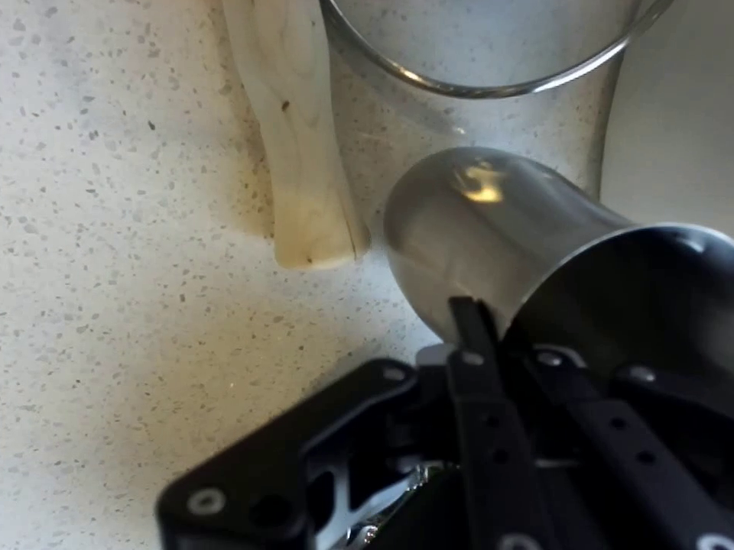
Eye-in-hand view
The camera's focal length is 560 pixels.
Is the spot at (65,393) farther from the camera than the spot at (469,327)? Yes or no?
yes
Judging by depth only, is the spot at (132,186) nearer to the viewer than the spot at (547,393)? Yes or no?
no
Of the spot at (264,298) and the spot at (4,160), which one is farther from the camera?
the spot at (264,298)
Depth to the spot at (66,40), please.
22.9cm
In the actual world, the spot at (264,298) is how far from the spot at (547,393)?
19.8cm
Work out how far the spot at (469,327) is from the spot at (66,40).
20.1cm
